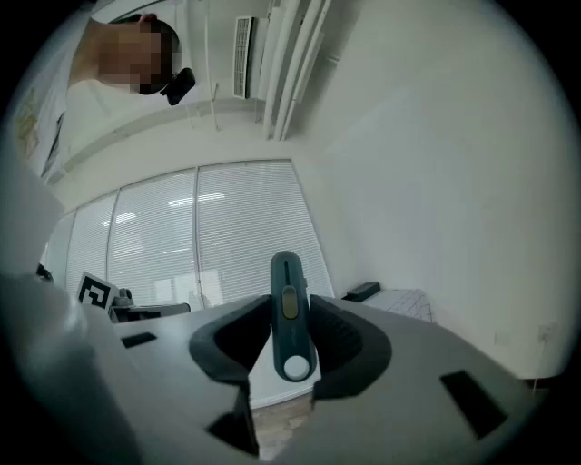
nearest to cam (the utility knife at pixel (286, 318)|pixel (244, 217)): utility knife at pixel (286, 318)
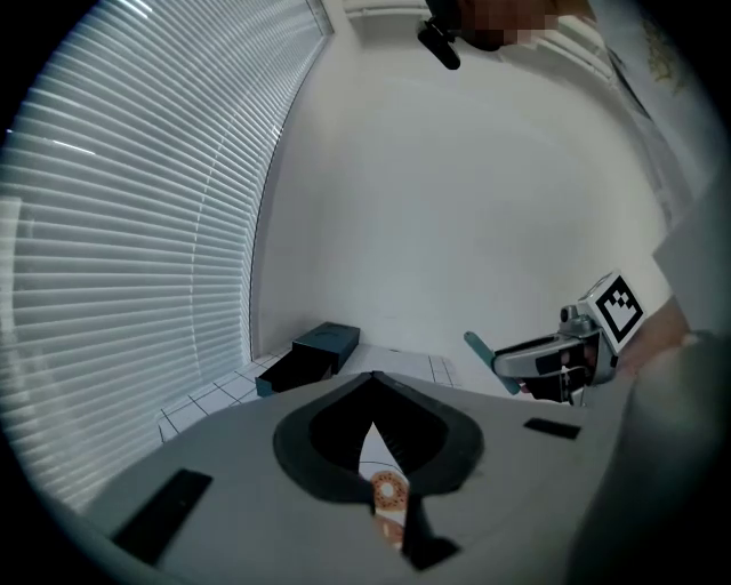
nearest to cam (pixel (367, 323)|the knife at pixel (487, 347)): knife at pixel (487, 347)
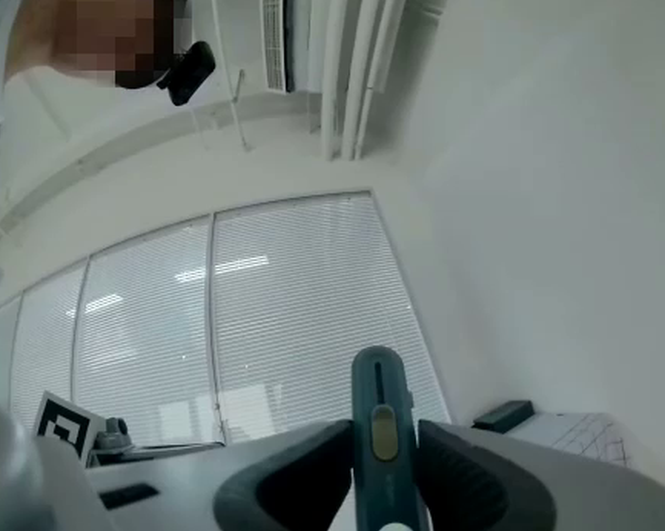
nearest to cam (pixel (476, 375)|the utility knife at pixel (383, 494)): utility knife at pixel (383, 494)
